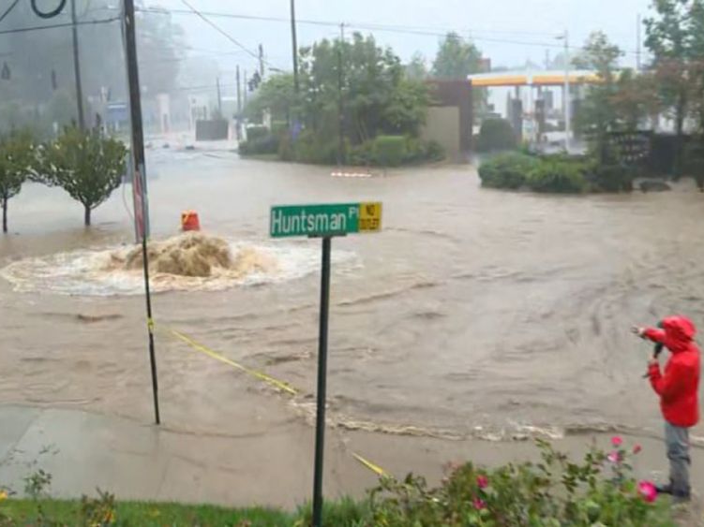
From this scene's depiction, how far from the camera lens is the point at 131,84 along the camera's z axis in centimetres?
2049

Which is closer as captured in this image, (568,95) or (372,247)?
(372,247)

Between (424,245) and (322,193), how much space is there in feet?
43.2

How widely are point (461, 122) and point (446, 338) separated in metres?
43.8

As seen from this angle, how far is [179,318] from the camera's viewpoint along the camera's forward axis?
546 inches

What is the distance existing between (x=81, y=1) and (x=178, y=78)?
30219 millimetres

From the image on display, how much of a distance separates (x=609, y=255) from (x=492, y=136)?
119 ft

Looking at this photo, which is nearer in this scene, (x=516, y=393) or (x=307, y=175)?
(x=516, y=393)

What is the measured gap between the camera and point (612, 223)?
24.3 meters

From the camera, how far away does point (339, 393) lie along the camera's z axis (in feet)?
31.9

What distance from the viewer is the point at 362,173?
43903 mm

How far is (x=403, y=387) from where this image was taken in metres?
10.0

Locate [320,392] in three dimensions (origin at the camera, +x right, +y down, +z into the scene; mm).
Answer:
(-155, 628, 4740)

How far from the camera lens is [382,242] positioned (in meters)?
21.3

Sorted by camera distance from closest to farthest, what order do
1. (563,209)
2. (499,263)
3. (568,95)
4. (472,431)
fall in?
(472,431) < (499,263) < (563,209) < (568,95)

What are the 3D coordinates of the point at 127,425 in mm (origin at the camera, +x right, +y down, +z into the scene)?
(-1956, 1416, 8483)

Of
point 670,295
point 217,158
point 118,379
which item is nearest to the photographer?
point 118,379

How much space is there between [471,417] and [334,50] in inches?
1773

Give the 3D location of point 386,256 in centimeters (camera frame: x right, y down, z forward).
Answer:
(69, -15, 1945)

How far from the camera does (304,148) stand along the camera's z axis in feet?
173

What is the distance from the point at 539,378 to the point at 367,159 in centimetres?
3992

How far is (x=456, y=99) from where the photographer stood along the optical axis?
5552 centimetres

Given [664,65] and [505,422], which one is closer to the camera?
[505,422]
